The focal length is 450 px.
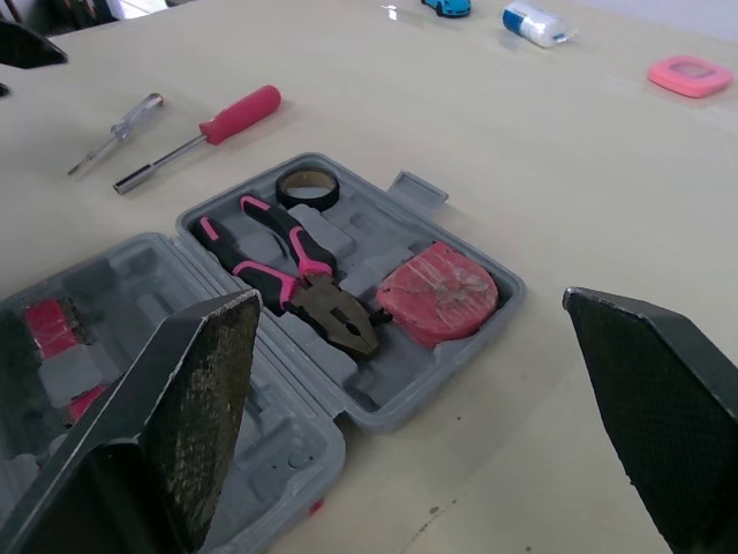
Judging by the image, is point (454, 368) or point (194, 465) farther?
point (454, 368)

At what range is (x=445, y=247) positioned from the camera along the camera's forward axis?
0.262 metres

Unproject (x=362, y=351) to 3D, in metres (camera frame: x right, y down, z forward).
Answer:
(-0.003, 0.037, 0.221)

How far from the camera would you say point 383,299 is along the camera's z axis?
0.237 meters

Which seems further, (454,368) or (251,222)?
(251,222)

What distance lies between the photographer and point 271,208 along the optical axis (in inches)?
11.40

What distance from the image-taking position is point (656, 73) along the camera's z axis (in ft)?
1.490

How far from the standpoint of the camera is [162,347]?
2.62 inches

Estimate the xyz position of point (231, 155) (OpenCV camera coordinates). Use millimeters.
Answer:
(-116, -103, 381)

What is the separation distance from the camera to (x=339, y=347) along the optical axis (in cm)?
22.6

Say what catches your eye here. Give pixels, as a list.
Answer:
- small clear-handled screwdriver (117, 134)

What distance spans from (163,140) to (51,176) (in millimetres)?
93

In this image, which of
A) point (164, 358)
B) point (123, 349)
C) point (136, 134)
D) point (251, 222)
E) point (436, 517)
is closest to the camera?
point (164, 358)

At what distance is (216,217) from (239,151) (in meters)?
0.106

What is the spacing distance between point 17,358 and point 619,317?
27.5cm

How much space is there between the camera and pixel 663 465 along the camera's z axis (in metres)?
0.069

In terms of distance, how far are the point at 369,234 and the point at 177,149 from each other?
0.206 m

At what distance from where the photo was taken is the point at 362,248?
284mm
